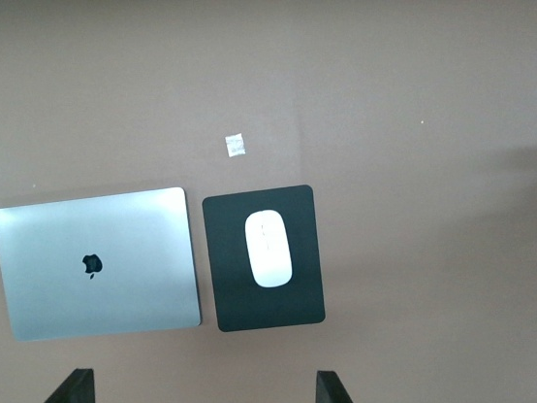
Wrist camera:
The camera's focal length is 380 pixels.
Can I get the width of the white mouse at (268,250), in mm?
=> The true width of the white mouse at (268,250) is 59 millimeters.
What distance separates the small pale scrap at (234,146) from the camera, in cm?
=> From where the picture was taken, the small pale scrap at (234,146) is about 55.1 centimeters away.
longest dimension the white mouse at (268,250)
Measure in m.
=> Along its longest axis, the white mouse at (268,250) measures 0.115 meters.
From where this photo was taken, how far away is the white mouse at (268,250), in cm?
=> The distance between the lens and the white mouse at (268,250) is 56.2 centimeters.
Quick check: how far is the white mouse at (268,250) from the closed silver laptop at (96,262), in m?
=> The direct distance between the white mouse at (268,250) and the closed silver laptop at (96,262) works out to 0.263 meters.
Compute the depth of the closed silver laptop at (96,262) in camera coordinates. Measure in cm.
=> The estimated depth of the closed silver laptop at (96,262) from the camera is 57.3 centimeters.
